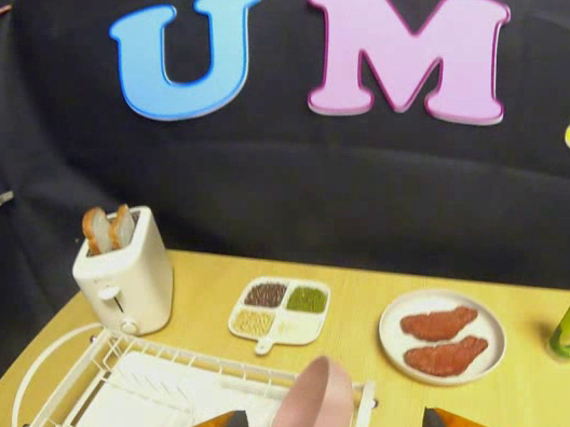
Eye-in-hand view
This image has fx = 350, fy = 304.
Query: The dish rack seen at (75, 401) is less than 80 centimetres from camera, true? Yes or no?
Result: Yes.
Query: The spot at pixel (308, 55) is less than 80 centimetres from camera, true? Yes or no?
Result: Yes.
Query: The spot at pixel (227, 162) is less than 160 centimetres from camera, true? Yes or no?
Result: Yes.
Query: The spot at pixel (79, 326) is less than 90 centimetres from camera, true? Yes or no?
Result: Yes.
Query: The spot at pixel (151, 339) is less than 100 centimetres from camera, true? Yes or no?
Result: Yes.
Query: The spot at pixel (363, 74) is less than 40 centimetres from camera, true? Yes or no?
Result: No.
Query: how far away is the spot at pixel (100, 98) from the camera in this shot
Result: Its depth is about 67.8 centimetres.
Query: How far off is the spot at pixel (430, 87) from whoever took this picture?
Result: The depth is 55.7 centimetres.
